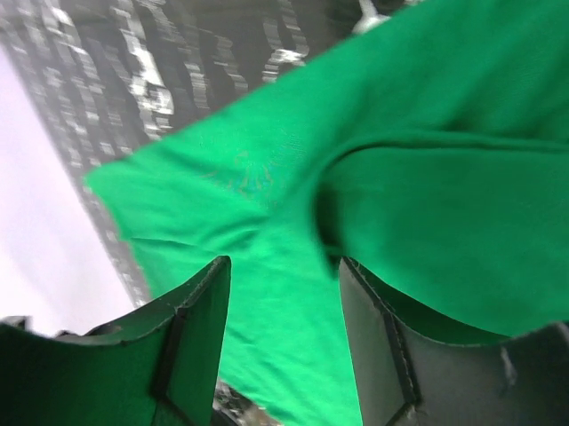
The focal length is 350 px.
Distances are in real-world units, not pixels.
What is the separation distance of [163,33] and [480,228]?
0.219 meters

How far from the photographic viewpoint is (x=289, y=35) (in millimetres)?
153

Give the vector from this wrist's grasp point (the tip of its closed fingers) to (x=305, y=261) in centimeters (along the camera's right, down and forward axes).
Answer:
(1.2, 0.7, 5.9)

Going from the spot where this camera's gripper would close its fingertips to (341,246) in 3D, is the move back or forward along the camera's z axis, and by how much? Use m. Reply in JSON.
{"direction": "forward", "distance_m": 0.031}

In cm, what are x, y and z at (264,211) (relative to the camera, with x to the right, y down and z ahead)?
(-1.5, -0.3, 22.1)

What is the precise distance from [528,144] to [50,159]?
79.8cm

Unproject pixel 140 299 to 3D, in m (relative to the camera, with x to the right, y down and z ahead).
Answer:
(-0.306, 0.171, 0.716)

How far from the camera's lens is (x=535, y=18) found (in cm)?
8.7

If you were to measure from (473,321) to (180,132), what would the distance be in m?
0.223

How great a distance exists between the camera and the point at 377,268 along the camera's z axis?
16.7cm

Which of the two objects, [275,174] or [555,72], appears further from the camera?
[275,174]

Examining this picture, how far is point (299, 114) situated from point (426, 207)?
0.072 metres

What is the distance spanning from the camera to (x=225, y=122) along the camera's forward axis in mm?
211

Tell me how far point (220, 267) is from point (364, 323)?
5.5 centimetres

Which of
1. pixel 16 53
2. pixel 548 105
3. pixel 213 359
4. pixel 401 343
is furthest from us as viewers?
pixel 16 53

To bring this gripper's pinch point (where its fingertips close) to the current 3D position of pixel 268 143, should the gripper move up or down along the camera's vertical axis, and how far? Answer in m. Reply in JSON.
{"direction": "up", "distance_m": 0.060}

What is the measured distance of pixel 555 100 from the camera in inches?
3.67

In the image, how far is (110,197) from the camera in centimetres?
47.5

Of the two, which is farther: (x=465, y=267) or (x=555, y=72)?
(x=465, y=267)

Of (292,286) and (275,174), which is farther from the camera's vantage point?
(292,286)

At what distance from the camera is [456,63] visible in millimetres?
107

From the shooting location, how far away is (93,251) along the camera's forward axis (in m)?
0.754

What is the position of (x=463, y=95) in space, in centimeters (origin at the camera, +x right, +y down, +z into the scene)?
(5.5, -3.8, 10.9)

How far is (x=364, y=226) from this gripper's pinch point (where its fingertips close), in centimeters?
4.4

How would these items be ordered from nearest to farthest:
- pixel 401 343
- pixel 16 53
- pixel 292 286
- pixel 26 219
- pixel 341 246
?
pixel 401 343, pixel 341 246, pixel 292 286, pixel 16 53, pixel 26 219

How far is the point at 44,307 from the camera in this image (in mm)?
716
